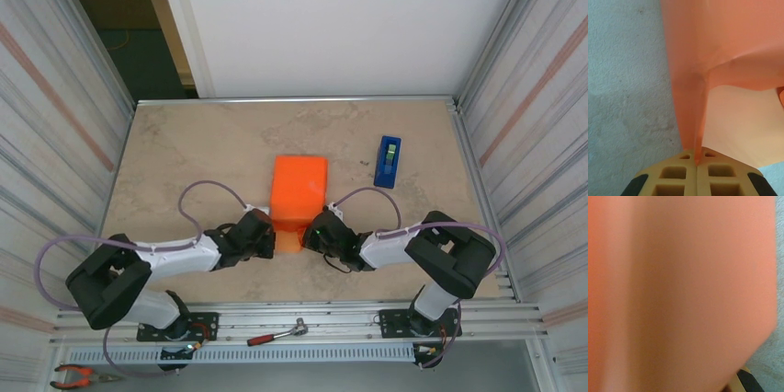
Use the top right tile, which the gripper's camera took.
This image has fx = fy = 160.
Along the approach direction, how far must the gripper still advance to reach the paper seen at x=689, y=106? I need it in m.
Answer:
0.023
